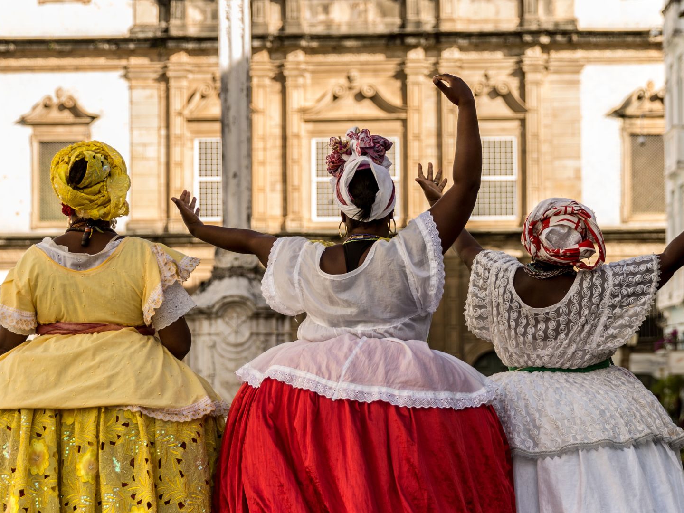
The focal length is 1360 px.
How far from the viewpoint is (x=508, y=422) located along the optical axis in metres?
5.29

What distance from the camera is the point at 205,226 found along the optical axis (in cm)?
559

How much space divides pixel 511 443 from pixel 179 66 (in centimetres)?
3257

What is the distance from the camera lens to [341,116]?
121ft

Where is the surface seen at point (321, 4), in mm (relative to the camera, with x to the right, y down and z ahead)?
(-568, -6909, 37403)

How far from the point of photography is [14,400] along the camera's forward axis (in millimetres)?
5192

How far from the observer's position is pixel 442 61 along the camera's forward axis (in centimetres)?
3712

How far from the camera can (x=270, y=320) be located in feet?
56.2

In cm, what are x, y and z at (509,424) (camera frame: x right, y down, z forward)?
(65, 65, 528)

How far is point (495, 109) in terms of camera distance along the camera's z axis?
3676 cm

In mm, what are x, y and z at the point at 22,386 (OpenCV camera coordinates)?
(-1229, 501, 5220)

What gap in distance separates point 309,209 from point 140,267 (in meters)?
31.3

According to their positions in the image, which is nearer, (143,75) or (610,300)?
(610,300)

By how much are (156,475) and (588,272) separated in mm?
1863

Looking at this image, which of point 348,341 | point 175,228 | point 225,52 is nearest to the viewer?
point 348,341

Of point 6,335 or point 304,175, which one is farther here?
point 304,175

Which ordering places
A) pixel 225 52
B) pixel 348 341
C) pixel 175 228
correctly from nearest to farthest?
pixel 348 341 → pixel 225 52 → pixel 175 228

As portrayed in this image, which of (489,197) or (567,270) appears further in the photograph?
(489,197)

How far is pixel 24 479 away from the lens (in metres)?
5.06

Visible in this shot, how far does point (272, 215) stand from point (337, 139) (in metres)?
31.1

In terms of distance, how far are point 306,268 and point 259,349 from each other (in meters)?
12.0

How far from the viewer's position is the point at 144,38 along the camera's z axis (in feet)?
122

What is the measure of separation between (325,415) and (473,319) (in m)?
0.96
